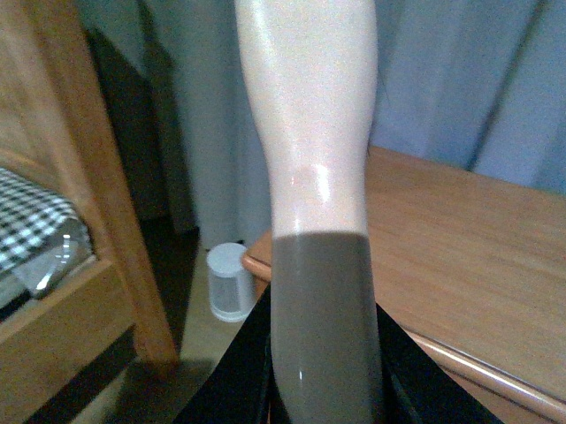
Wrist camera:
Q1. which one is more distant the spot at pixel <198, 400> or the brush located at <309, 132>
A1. The brush located at <309, 132> is the more distant one.

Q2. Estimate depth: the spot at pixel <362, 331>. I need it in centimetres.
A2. Roughly 7.0 cm.

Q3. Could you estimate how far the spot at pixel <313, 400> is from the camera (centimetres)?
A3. Somewhere near 6.6 cm.

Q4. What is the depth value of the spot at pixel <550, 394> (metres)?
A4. It's 0.328 m away.

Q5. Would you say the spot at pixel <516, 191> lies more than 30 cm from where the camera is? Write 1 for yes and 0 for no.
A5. 1

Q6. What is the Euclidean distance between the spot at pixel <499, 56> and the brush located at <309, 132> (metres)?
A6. That's roughly 0.602 m.

